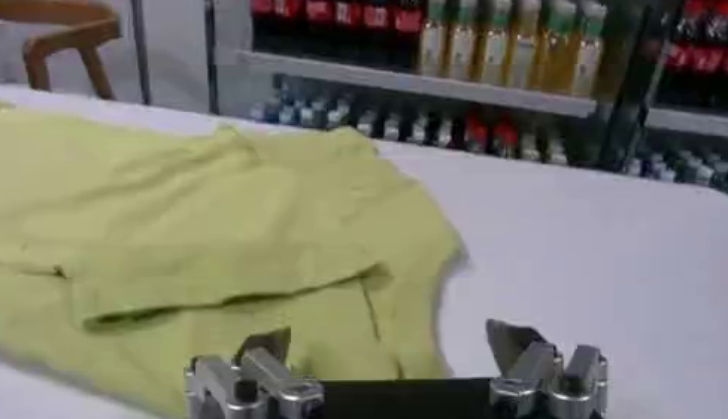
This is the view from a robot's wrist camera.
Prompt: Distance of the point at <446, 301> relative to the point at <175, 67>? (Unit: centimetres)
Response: 194.7 centimetres

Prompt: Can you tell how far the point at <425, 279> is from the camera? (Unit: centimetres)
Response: 30.4 centimetres

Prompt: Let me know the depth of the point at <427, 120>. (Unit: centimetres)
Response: 140.1 centimetres

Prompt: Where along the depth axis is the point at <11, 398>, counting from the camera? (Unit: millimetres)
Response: 207 millimetres

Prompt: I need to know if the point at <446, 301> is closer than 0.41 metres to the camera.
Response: yep

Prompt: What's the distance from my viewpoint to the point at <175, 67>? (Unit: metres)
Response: 1.968 metres

